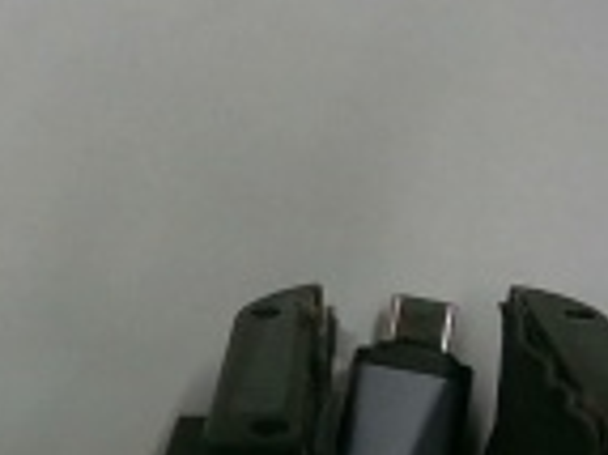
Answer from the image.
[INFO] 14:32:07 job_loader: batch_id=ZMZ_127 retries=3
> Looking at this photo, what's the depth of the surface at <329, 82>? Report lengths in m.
0.133 meters.
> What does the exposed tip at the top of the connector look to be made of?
It looks like shiny metal.
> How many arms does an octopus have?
Eight.
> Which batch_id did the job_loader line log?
ZMZ_127
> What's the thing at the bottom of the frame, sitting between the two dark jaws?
It looks like a small USB plug or adapter with a dark grey body.
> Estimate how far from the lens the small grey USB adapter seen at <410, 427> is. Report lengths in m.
0.099 meters.
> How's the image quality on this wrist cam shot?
Blurry, low-res and a bit dim.
